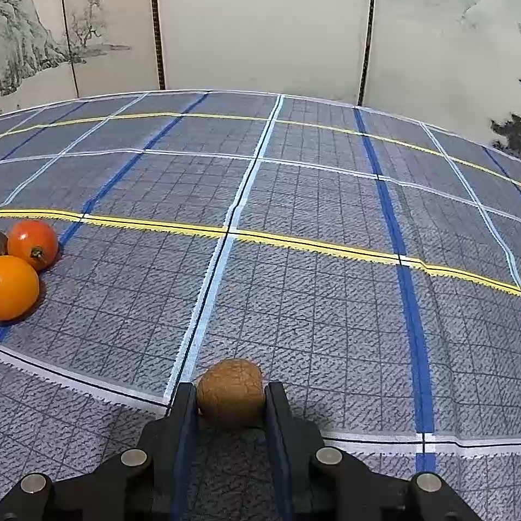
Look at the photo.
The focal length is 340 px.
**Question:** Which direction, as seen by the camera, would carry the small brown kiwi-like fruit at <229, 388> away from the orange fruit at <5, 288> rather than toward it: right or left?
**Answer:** right

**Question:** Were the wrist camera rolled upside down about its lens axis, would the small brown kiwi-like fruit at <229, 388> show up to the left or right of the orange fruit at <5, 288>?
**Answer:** left

